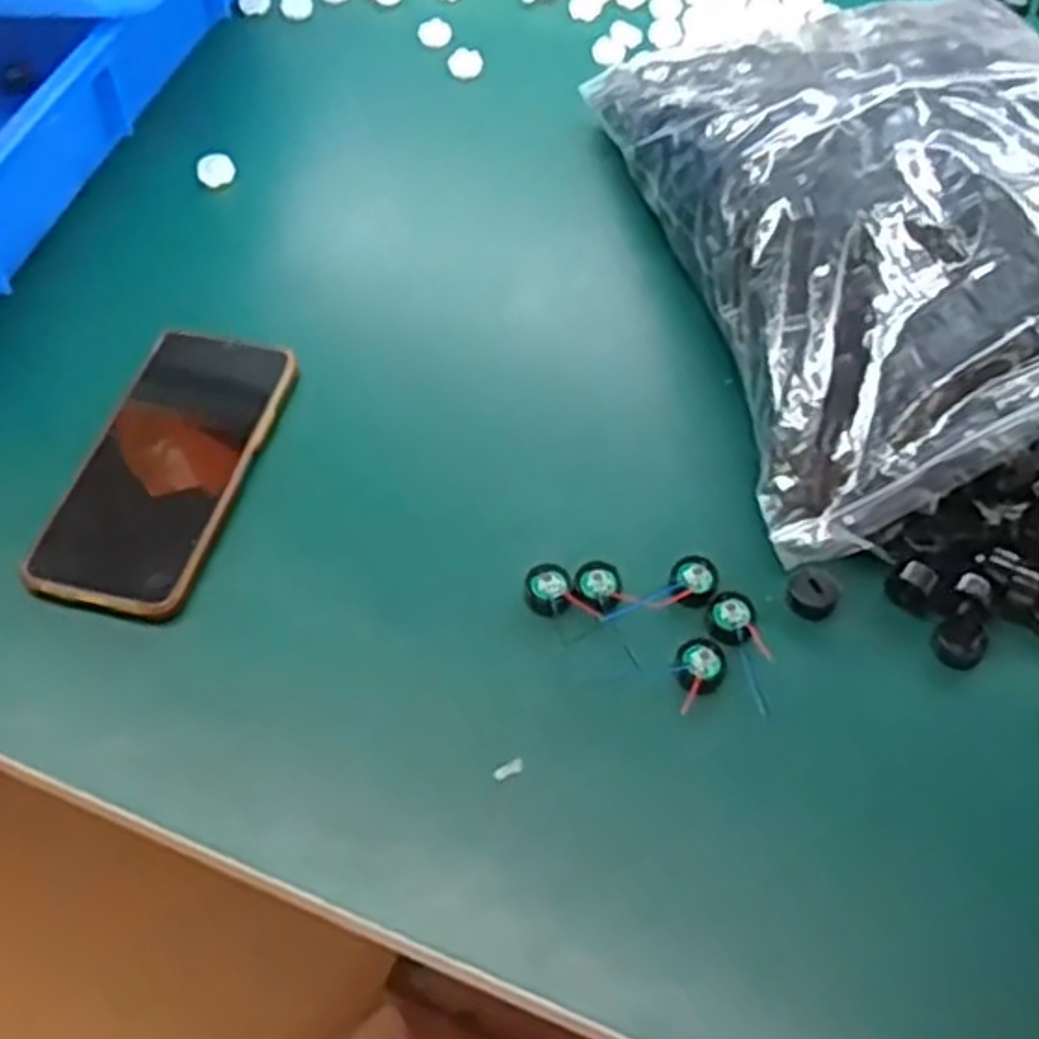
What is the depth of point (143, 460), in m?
0.525
